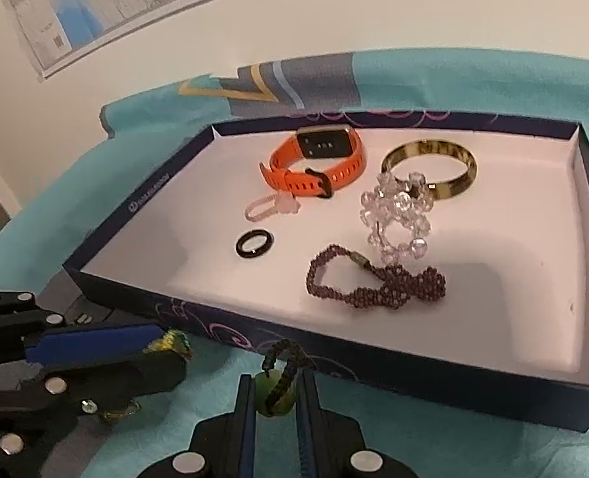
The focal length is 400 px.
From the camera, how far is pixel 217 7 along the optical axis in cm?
39.9

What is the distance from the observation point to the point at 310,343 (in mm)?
146

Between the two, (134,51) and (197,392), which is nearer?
(197,392)

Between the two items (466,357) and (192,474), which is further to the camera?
(466,357)

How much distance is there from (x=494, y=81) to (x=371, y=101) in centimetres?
12.2

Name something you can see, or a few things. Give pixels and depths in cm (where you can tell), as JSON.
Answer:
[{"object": "dark cord", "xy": [274, 393]}, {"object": "dark blue tray", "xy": [467, 378], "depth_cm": 11.5}]

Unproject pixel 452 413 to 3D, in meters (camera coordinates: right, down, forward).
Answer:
(0.060, 0.063, 0.130)

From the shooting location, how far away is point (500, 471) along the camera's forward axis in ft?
0.352

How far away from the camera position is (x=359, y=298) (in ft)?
0.600

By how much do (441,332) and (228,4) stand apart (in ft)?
1.327

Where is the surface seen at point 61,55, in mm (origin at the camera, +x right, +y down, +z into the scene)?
(-400, -339, 570)

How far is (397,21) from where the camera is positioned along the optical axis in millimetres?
327

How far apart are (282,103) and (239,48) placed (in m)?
0.086

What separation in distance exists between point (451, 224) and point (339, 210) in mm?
69

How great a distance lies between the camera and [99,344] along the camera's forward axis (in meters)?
0.141

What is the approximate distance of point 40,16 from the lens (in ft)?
1.704

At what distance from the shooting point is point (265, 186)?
0.289 m

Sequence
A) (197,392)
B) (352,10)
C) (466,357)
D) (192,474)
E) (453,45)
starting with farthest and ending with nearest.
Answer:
1. (352,10)
2. (453,45)
3. (197,392)
4. (466,357)
5. (192,474)
